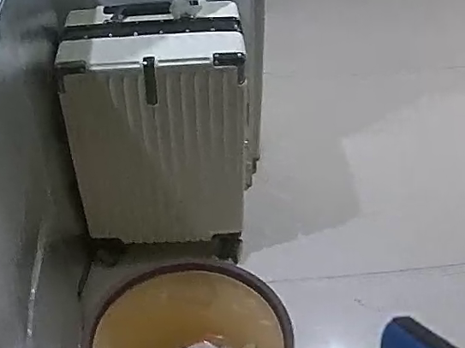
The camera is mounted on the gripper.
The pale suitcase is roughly 34 cm across.
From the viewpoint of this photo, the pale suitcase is 112 cm away.
